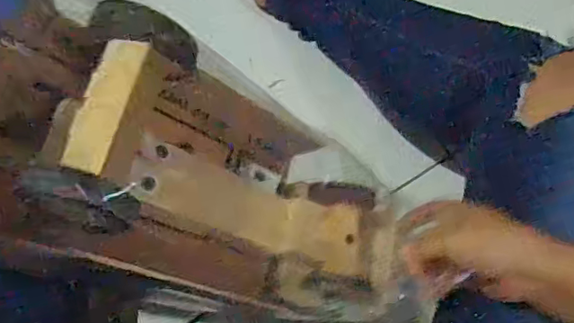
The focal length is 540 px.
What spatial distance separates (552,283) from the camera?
32.2cm

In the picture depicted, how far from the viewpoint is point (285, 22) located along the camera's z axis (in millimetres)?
686

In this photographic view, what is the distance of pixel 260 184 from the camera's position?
0.398 m

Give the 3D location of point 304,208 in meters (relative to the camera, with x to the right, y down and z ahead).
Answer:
(0.015, 0.035, 0.397)

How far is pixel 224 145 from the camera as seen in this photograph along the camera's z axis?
39.6 centimetres

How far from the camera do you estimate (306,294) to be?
0.390 meters

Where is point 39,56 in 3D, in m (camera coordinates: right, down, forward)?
(-0.138, -0.058, 0.347)

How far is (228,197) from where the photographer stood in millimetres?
390

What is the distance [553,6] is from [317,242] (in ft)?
1.582

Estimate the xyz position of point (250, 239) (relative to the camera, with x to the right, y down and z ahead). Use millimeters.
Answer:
(-24, 57, 386)

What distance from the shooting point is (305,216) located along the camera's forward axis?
39.6 centimetres

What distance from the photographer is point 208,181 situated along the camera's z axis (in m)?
0.388

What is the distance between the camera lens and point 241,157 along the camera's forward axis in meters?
0.400
